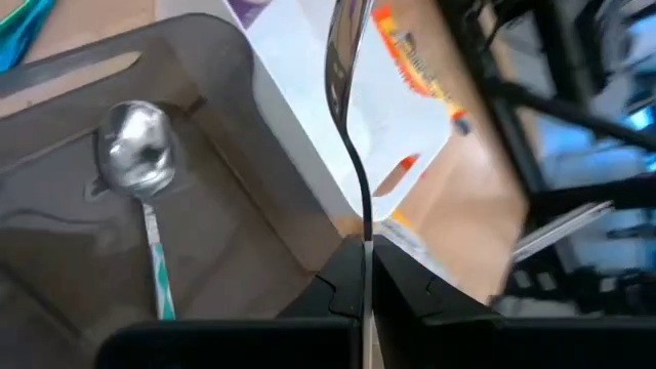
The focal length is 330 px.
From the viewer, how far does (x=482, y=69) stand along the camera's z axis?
18.40 inches

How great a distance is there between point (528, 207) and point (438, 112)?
0.393m

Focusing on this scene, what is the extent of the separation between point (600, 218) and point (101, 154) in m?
0.614

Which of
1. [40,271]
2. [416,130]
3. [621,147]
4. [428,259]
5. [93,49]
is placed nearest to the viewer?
[40,271]

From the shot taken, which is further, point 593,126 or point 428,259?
point 593,126

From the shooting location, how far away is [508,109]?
508 millimetres

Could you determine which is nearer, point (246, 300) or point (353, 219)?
point (353, 219)

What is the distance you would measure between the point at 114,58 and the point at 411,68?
24.7 cm

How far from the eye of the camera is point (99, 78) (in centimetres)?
18.5

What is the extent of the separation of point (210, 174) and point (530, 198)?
534 millimetres

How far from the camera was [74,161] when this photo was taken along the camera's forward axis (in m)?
0.171

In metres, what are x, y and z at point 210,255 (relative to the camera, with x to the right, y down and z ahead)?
(-0.075, 0.043, 0.208)

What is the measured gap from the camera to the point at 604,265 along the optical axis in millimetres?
627

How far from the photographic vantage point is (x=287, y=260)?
243 mm

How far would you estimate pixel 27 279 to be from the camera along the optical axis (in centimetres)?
15.2

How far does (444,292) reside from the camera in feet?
0.217

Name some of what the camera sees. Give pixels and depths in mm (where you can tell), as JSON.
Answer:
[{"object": "grey bin", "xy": [227, 205], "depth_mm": 220}, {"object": "thin metal spoon", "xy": [340, 94]}]

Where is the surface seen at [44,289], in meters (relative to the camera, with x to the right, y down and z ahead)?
(-0.136, 0.048, 0.156)
